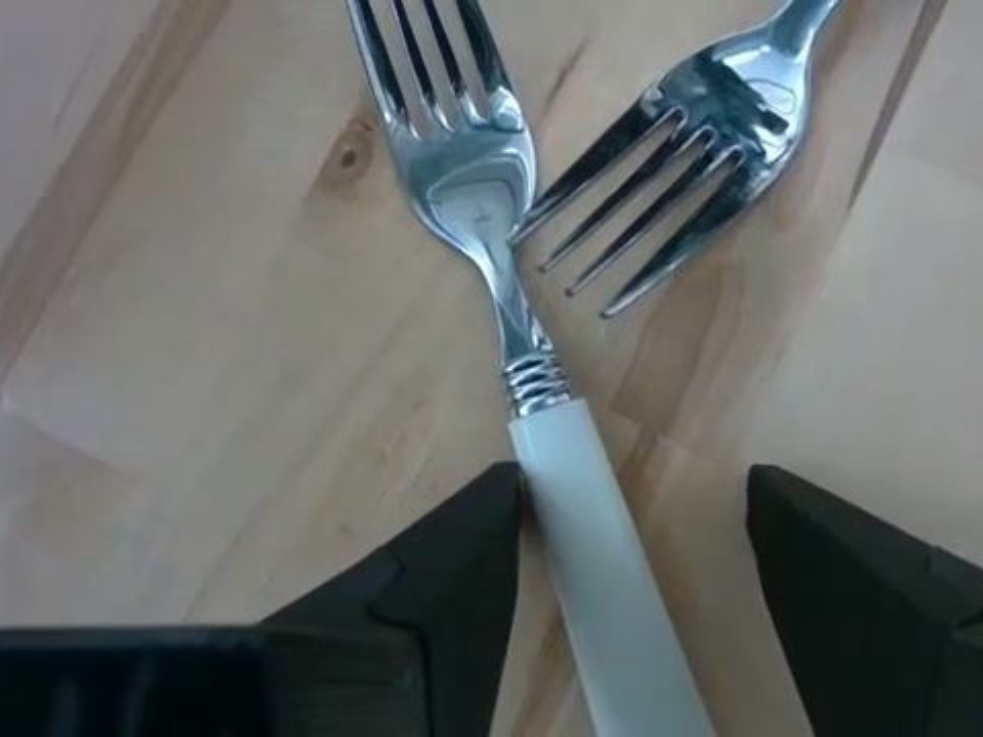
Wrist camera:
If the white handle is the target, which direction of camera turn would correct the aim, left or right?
Right
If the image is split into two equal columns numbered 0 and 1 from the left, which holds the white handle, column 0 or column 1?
Column 1
